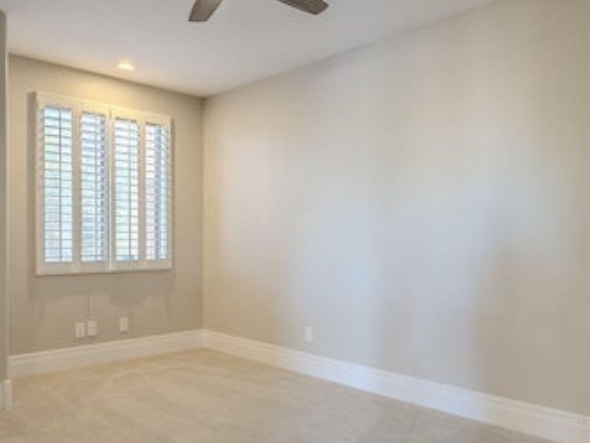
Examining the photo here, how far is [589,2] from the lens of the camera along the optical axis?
2858mm

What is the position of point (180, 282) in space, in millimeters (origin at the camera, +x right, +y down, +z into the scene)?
(-1180, 638, 5400)

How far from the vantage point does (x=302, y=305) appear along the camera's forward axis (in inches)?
179

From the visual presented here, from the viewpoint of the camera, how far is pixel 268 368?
4628mm

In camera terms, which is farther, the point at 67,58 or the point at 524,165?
the point at 67,58

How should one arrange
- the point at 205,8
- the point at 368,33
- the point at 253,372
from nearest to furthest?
the point at 205,8, the point at 368,33, the point at 253,372

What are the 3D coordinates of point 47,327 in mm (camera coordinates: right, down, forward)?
(-2122, 917, 4524)

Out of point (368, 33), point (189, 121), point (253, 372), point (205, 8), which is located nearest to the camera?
point (205, 8)

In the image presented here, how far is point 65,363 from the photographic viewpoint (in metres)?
4.58

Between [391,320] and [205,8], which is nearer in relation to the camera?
[205,8]

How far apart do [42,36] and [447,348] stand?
3.74 meters

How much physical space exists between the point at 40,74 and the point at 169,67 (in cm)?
108

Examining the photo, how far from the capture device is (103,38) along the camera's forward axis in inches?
157

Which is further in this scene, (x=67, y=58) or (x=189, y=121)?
(x=189, y=121)

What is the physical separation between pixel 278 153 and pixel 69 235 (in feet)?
6.53

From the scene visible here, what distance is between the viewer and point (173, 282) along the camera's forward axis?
5.34 m

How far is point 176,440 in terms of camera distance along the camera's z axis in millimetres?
2983

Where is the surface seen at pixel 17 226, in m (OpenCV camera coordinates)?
(-2.33, 0.05, 4.45)

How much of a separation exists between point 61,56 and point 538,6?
367cm

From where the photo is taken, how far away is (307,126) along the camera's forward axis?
454 centimetres

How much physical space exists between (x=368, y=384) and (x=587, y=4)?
2922 mm

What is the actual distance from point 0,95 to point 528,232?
3574 mm

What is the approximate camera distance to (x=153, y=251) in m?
5.18
